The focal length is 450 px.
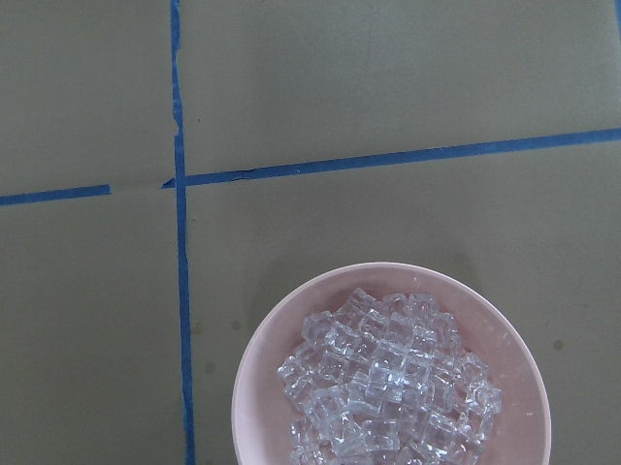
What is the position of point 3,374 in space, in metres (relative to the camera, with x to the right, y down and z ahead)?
(-0.300, 0.140, 0.434)

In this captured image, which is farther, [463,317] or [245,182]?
[245,182]

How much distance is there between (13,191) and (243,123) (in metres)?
0.25

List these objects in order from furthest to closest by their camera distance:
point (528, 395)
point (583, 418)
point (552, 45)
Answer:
point (552, 45), point (583, 418), point (528, 395)

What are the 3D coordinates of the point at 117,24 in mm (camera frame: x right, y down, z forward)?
(-196, -209, 453)

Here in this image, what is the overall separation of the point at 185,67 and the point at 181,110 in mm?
44

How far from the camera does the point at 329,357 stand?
350 mm

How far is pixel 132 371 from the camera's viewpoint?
0.42m

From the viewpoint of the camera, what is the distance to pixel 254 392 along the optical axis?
32.8cm

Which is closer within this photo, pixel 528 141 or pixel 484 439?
pixel 484 439

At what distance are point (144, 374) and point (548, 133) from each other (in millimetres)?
420

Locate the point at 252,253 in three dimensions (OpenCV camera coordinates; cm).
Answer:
(-5.4, 2.0, 41.1)

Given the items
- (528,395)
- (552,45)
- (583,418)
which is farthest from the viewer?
(552,45)

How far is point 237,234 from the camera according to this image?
1.361ft

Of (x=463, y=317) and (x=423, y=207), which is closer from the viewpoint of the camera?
(x=463, y=317)

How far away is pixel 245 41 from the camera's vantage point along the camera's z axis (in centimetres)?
43.1

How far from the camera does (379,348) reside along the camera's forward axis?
13.47 inches

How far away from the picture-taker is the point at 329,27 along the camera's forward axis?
420 millimetres

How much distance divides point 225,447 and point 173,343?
0.10m

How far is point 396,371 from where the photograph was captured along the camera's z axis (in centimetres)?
33.8

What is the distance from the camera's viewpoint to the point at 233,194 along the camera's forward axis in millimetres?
419

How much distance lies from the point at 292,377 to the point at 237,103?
10.02 inches

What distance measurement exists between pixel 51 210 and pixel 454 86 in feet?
1.32
